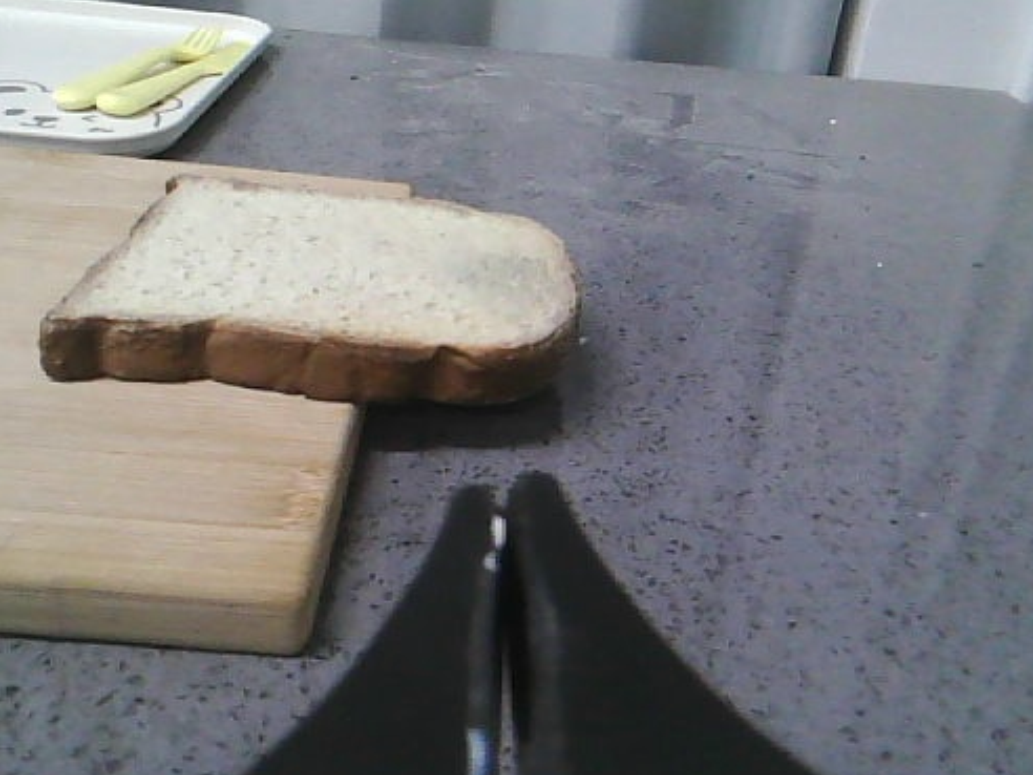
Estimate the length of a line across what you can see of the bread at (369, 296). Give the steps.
Actual size: about 13.6 cm
Endpoints: (86, 275), (576, 312)
Apparent size = sqrt((576 - 86)^2 + (312 - 275)^2) = 491 px
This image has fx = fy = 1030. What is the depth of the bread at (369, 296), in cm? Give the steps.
Depth = focal length * actual size / apparent size = 1030 * 13.6 / 491 = 28.5 cm
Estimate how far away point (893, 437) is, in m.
0.310
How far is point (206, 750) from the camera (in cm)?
19.2
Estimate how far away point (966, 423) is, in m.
0.322
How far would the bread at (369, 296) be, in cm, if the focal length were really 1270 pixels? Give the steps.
Depth = focal length * actual size / apparent size = 1270 * 13.6 / 491 = 35.2 cm
